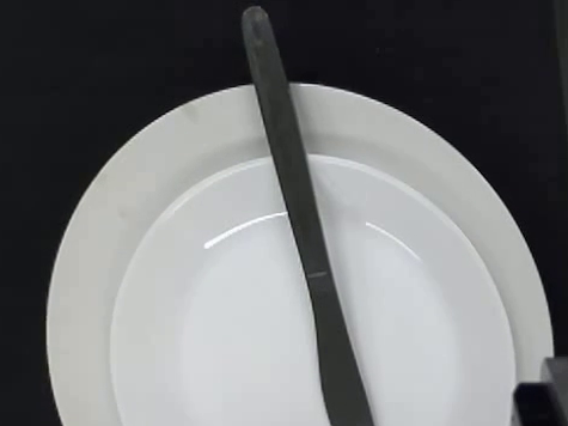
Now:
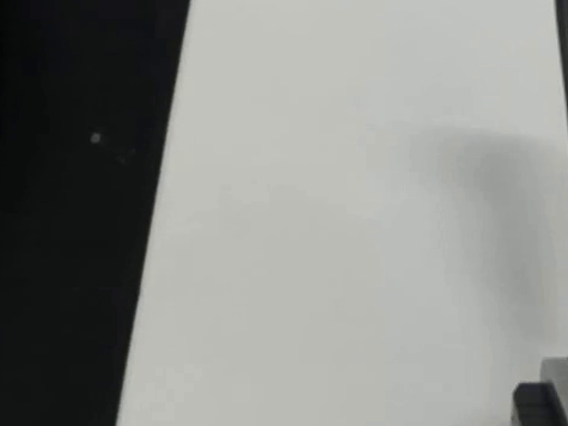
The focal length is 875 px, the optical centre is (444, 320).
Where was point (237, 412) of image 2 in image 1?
out of view
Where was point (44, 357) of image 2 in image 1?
out of view
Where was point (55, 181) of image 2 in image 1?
out of view
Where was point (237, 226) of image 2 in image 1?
out of view
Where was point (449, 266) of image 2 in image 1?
out of view
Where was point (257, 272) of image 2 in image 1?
out of view
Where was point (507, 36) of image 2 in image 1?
out of view
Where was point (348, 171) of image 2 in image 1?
out of view
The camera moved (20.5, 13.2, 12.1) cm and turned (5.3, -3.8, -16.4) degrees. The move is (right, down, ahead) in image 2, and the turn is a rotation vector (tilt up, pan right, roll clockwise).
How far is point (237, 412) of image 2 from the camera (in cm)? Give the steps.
In image 1: out of view, so can't triangulate
Depth by eye ≈ 23.6 cm
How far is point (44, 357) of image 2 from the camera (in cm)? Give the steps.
In image 1: out of view, so can't triangulate
Depth by eye ≈ 25.3 cm
